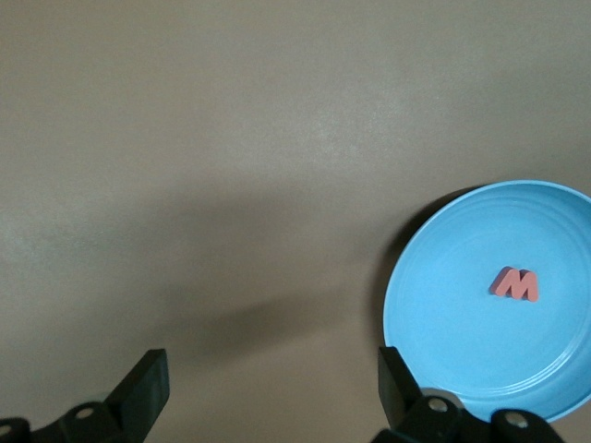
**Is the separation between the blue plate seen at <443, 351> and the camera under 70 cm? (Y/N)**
Y

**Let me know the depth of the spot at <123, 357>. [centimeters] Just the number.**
28.1

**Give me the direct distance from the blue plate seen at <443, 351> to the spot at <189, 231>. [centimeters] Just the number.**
22.3

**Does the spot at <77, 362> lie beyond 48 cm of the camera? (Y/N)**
N

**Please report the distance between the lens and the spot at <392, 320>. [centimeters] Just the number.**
27.0

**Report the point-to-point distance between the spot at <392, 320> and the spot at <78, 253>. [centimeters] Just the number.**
24.3

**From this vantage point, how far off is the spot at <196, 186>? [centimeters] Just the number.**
26.6

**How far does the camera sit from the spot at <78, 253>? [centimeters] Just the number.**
26.9

